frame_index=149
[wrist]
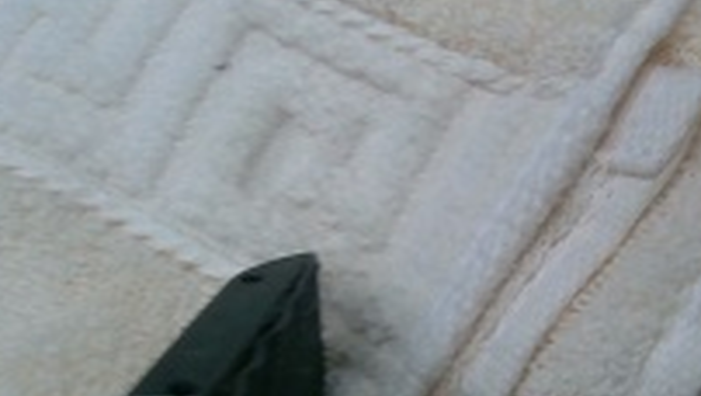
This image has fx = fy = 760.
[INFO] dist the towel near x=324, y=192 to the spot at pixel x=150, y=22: 5.2 centimetres
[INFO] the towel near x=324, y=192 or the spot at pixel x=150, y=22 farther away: the spot at pixel x=150, y=22
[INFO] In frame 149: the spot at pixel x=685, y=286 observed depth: 6.5 centimetres
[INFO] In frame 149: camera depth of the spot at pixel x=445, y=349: 7.2 centimetres
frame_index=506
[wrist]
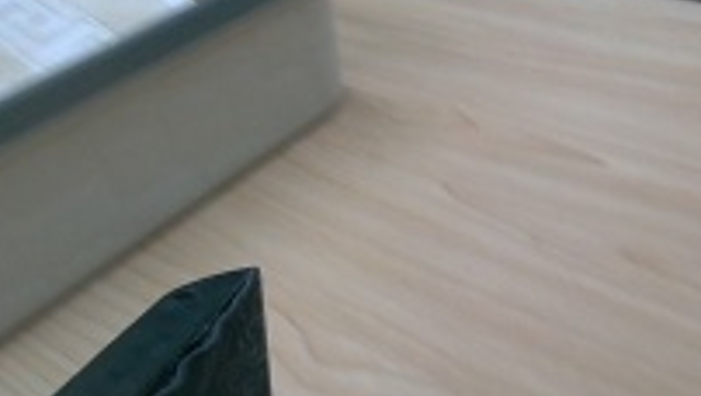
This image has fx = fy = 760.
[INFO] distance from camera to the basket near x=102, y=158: 31.5 centimetres
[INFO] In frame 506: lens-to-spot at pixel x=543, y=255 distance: 29.6 centimetres
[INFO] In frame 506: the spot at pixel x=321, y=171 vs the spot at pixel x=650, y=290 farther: the spot at pixel x=321, y=171
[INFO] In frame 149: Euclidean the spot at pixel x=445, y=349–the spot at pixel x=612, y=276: 1.7 centimetres
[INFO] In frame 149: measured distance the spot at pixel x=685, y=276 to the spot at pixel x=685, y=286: 0.1 centimetres
